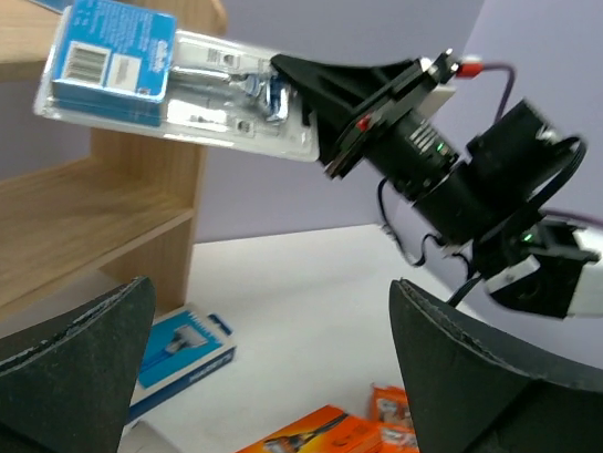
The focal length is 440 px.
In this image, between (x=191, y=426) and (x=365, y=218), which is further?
(x=365, y=218)

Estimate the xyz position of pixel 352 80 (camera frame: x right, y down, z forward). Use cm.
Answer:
(4.0, -11.7, 35.1)

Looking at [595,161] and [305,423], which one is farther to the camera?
[595,161]

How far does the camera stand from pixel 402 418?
0.589 metres

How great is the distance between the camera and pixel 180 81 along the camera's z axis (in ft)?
1.072

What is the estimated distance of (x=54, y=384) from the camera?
0.276 feet

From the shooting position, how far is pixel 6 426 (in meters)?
0.069

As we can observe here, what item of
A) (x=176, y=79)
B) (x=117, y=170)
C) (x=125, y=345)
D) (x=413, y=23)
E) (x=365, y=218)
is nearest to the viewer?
(x=125, y=345)

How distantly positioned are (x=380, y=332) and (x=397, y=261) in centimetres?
26.2

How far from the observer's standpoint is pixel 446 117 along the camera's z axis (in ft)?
3.356

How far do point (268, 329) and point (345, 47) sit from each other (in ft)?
1.741

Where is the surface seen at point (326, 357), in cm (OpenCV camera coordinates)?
(4.2, 21.6, 71.7)

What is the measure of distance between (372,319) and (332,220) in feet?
1.038

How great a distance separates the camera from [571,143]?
0.296 meters

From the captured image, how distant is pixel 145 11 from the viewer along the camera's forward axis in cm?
31.0

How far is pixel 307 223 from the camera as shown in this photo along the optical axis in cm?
103.2

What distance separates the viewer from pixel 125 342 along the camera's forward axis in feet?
0.396

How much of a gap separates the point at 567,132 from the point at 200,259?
72.7 cm

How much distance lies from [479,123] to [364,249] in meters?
0.373

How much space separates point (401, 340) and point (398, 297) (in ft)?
0.044

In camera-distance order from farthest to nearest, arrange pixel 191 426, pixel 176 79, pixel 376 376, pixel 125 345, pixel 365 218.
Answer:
pixel 365 218 → pixel 376 376 → pixel 191 426 → pixel 176 79 → pixel 125 345

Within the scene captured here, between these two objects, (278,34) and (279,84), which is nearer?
(279,84)

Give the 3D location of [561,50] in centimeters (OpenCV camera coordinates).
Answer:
(47.6, -32.2, 81.1)
